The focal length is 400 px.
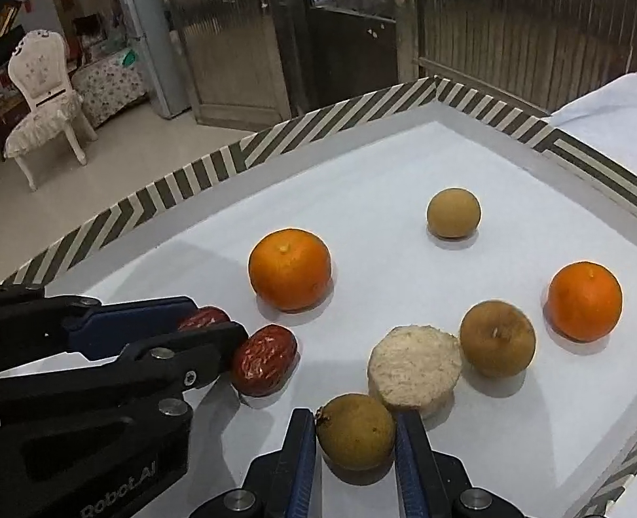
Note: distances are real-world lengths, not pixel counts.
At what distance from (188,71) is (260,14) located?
0.751 metres

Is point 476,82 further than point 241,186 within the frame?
Yes

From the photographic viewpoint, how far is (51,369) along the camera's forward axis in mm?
160

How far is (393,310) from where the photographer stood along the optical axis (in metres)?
0.163

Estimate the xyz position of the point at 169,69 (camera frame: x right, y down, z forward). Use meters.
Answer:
(-0.952, -1.237, 2.261)

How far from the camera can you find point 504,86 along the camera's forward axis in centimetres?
80.4

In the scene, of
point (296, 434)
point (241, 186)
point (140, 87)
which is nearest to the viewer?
point (296, 434)

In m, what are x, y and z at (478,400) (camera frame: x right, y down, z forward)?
(0.057, 0.049, 0.128)

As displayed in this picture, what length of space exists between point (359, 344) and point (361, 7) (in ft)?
5.031

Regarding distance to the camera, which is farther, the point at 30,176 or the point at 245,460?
the point at 30,176

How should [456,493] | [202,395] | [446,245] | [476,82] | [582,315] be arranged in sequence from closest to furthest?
[456,493] → [582,315] → [202,395] → [446,245] → [476,82]

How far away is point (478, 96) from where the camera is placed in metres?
0.231

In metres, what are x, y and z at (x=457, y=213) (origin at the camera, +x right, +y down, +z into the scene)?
(0.062, -0.022, 0.175)

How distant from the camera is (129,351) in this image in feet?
0.349

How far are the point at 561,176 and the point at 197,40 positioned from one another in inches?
87.11

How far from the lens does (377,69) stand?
1.375 m

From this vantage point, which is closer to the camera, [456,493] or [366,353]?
[456,493]

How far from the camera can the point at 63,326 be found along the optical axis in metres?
0.115

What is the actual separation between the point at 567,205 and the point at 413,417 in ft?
0.533

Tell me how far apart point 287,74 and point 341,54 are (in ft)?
1.009

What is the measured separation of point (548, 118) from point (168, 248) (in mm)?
337

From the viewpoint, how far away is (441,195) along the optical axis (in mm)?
181

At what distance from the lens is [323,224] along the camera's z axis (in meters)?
0.208
